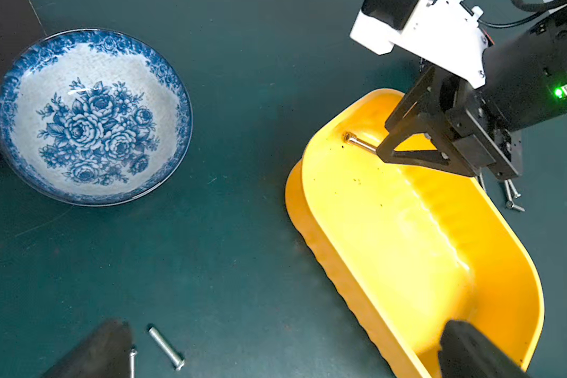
the blue flowered bowl @ (92, 103) forward distance from tips along the approach axis: 191 mm
the blue flowered bowl @ (92, 103) left-right relation to gripper: left
